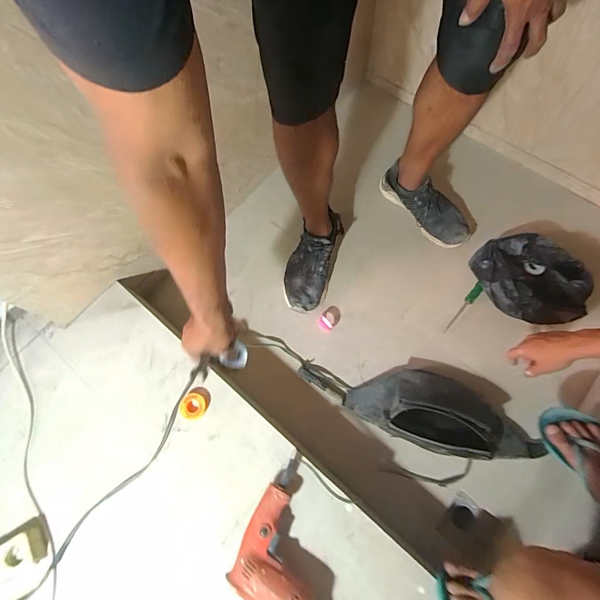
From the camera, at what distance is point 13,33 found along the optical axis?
1.438ft

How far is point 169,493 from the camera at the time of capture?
675 millimetres

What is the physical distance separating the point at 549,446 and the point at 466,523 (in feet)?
0.817

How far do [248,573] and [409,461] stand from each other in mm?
403

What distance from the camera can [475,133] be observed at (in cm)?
101.5

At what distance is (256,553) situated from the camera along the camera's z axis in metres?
0.593

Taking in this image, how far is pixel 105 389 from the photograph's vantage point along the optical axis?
0.745m

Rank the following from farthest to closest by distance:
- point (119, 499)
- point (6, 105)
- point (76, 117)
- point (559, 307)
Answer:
point (559, 307)
point (119, 499)
point (76, 117)
point (6, 105)

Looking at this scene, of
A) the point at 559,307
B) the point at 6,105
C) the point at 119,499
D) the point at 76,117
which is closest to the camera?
the point at 6,105

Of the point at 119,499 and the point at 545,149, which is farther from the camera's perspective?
the point at 545,149

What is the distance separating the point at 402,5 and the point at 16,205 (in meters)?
1.006

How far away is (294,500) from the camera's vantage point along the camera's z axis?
656 mm

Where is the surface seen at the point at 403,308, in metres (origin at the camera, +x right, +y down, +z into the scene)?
(0.274, 0.023, 0.915)

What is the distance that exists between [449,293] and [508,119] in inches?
20.03

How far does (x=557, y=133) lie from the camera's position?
885mm

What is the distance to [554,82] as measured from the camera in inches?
31.70

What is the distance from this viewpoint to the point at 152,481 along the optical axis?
2.233ft

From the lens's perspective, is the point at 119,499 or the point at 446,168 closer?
the point at 119,499

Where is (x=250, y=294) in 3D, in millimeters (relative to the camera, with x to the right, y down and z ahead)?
(-132, -16, 928)

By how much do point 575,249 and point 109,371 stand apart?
1.208m

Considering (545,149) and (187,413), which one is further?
(545,149)

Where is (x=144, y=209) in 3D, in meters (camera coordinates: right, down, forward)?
(-0.141, -0.082, 0.315)

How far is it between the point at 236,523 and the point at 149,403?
0.289 meters
